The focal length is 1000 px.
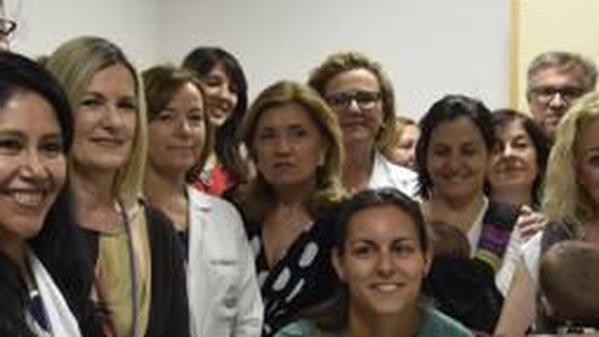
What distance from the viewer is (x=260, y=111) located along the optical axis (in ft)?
8.94

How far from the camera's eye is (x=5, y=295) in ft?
4.83

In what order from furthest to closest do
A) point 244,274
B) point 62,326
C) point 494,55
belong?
point 494,55 → point 244,274 → point 62,326

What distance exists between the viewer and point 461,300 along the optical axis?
8.28 feet

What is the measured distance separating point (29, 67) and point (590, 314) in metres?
1.18

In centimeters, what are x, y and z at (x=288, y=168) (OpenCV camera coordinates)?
(-3, 0, 268)

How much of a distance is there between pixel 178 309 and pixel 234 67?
1.22 m

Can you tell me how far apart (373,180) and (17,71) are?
1787mm

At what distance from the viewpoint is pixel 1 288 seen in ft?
4.84

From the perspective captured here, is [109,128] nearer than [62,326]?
No

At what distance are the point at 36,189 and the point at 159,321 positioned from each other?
61 centimetres

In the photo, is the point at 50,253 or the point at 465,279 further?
the point at 465,279

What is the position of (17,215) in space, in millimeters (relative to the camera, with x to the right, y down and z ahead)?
(-443, 73, 1536)

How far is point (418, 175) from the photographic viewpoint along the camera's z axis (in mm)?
2995

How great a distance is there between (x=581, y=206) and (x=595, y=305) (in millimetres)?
313

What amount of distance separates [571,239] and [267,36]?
300 cm

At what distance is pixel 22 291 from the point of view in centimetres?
153

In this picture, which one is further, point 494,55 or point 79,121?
point 494,55

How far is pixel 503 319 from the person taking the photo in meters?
2.23

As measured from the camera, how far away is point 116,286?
6.80 feet

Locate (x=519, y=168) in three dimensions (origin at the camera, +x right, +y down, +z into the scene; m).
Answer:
(0.66, 0.00, 3.11)

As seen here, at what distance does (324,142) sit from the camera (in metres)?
2.75

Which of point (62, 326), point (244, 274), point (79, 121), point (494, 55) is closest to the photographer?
point (62, 326)
